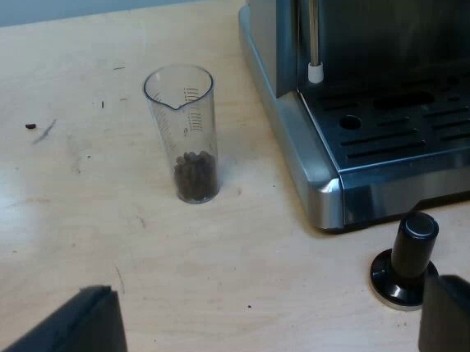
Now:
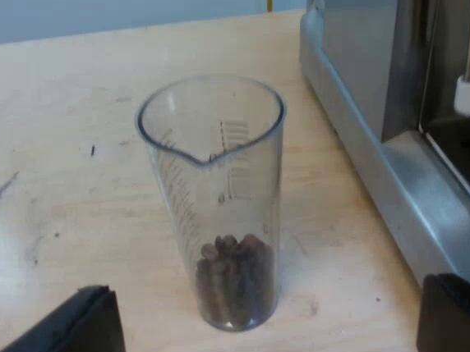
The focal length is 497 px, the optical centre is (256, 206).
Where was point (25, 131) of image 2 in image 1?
[54, 92]
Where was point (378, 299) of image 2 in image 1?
[274, 186]
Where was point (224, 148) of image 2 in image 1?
[186, 102]
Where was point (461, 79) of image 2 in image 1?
[310, 64]
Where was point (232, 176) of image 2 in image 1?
[189, 117]
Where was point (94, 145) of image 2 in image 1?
[103, 101]
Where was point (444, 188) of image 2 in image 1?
[303, 123]
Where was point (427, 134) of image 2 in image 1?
[300, 93]
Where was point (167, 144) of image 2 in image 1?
[157, 100]
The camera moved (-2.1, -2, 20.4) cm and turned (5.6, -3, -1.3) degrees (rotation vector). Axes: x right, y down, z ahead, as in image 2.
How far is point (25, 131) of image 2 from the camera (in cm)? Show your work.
Match in image 1: (54, 92)
Lens distortion: small
Without the rotation = (54, 92) rotated by (-5.6, 3, 1.3) degrees = (89, 140)
Shift in x = 89 - 25 = 64 px
Pixels from centre = 89 - 256 = -167 px
Depth = (focal length × move right - pixels from centre × move ahead) / shift = (497 × (-2.1) - (-167) × 20.4) / 64 = (-1043.7 - (-3406.8)) / 64 = 2363.1 / 64 = 36.9 cm
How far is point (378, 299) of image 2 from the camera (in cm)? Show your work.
Match in image 1: (274, 186)
Lens distortion: small
Without the rotation = (274, 186) rotated by (-5.6, 3, 1.3) degrees = (300, 235)
Shift in x = 300 - 378 = -78 px
Pixels from centre = 300 - 256 = 44 px
Depth = (focal length × move right - pixels from centre × move ahead) / shift = (497 × (-2.1) - 44 × 20.4) / (-78) = (-1043.7 - 897.6) / (-78) = -1941.3 / (-78) = 24.9 cm
